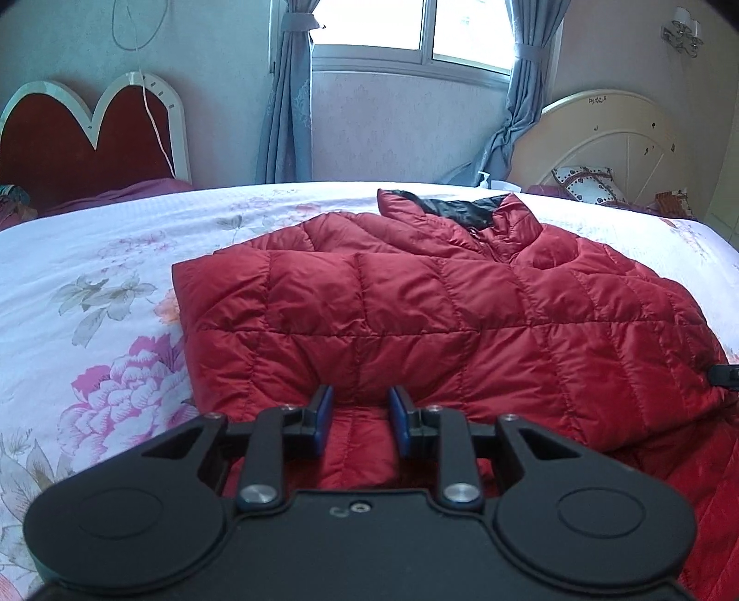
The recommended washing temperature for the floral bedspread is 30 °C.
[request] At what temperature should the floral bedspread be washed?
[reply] At 30 °C
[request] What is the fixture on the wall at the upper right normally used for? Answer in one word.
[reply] Lighting
[request] how far away is point (318,285) from the camera in this shot
[reply] 19.2 cm
[request] What depth would a depth sensor at the camera report for the bed at (93,277)?
[reply] 25.9 cm
[request] Check if the red quilted jacket at (439,323) is closer to camera than point (398,68).
[reply] yes
[request] which is nearer, the collar at (457,211) or point (192,248)
[reply] point (192,248)
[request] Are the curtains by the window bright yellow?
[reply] No, the curtains are blue-grey.
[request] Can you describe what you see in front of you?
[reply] A red quilted jacket is held by a dark gripper over a white floral bedspread, with headboards and a curtained window behind it.
